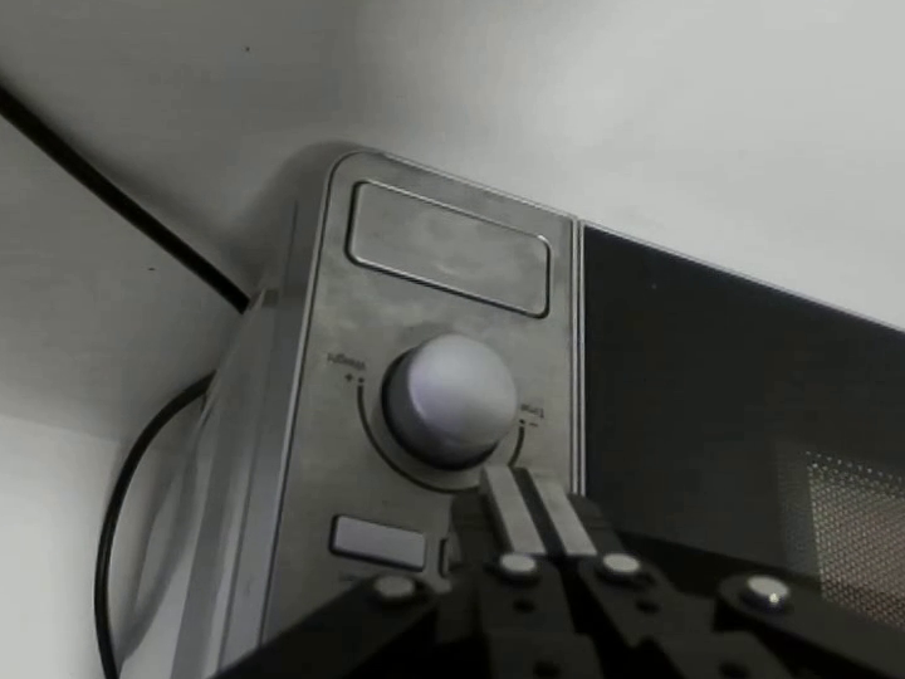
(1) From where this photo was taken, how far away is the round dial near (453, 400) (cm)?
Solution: around 20.3 cm
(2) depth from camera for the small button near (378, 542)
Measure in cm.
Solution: around 19.4 cm
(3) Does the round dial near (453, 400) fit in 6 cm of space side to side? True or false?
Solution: true
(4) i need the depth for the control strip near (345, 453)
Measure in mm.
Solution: around 201 mm
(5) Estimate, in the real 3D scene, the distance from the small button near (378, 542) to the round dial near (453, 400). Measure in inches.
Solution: around 1.5 in
